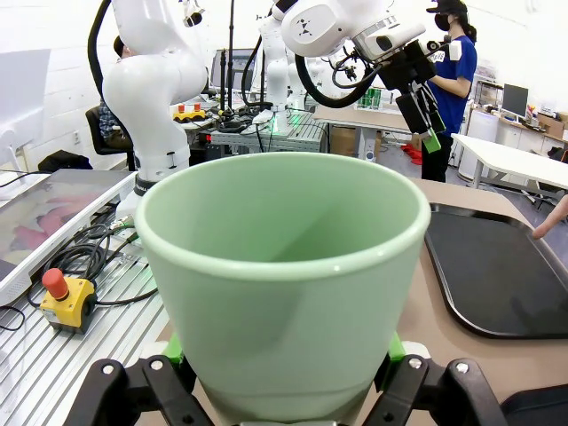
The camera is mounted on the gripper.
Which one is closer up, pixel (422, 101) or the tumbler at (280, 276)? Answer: The tumbler at (280, 276)
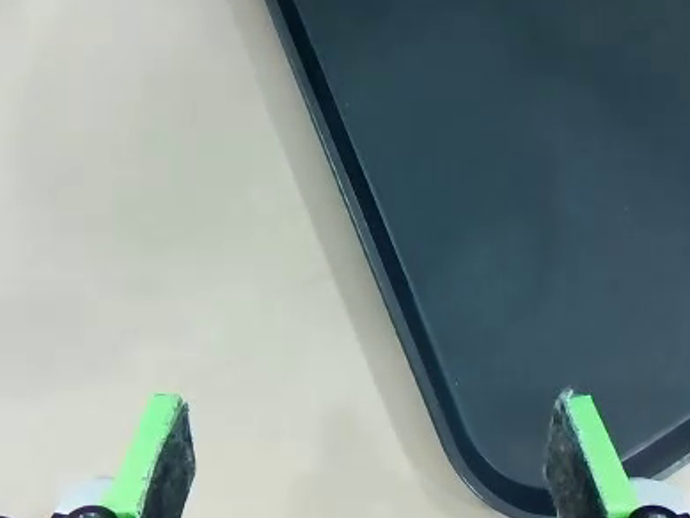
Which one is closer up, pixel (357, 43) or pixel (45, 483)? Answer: Pixel (45, 483)
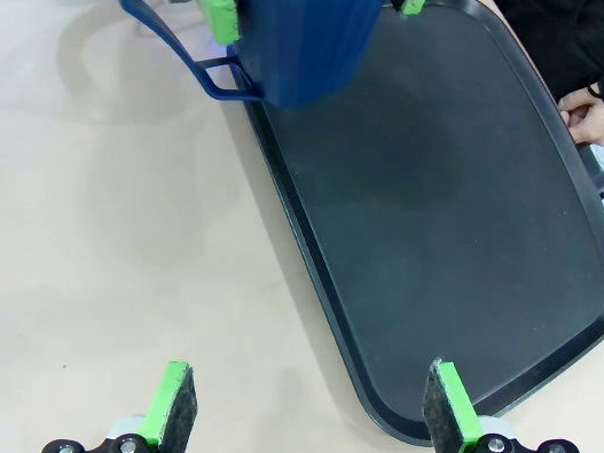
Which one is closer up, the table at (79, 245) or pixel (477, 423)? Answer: Pixel (477, 423)
